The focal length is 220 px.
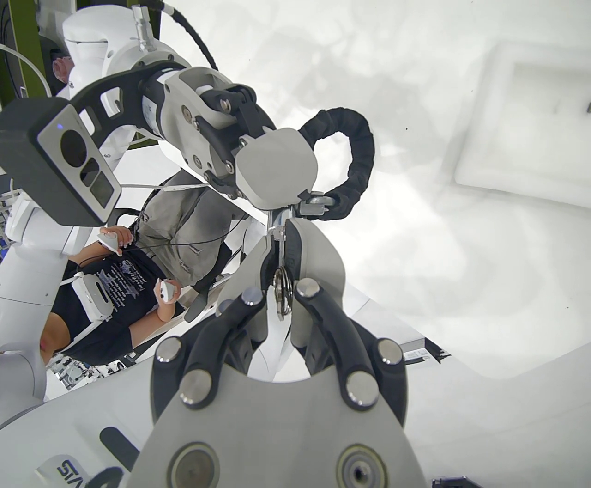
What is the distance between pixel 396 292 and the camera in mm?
448

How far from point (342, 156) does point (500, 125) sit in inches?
8.54

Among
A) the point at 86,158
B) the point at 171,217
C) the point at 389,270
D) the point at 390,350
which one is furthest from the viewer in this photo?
the point at 171,217

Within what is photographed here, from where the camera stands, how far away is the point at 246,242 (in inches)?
40.18

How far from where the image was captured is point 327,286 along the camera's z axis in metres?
0.093

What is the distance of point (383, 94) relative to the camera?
30.8 centimetres

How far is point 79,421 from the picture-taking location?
0.779 ft

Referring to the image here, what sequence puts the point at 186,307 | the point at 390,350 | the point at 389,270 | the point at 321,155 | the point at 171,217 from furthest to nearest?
the point at 186,307, the point at 171,217, the point at 389,270, the point at 321,155, the point at 390,350

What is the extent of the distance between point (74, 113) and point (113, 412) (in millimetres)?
354

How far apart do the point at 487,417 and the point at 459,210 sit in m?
1.807

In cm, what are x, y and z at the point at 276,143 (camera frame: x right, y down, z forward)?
(-0.6, -5.8, 13.7)

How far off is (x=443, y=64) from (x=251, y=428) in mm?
400

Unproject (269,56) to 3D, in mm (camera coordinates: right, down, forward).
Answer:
(-28, -303, 358)

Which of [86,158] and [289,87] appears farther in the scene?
[289,87]

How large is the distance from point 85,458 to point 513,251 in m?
0.615

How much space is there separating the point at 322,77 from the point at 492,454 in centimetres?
254.1

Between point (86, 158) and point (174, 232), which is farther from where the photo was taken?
point (174, 232)

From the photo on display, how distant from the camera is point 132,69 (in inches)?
6.08

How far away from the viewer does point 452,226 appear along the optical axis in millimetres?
343

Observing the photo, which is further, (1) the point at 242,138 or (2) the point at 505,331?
(2) the point at 505,331

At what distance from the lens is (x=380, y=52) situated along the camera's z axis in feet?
0.942

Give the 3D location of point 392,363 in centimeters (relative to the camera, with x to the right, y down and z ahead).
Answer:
(3.4, 4.0, 6.7)

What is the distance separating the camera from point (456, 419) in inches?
53.55
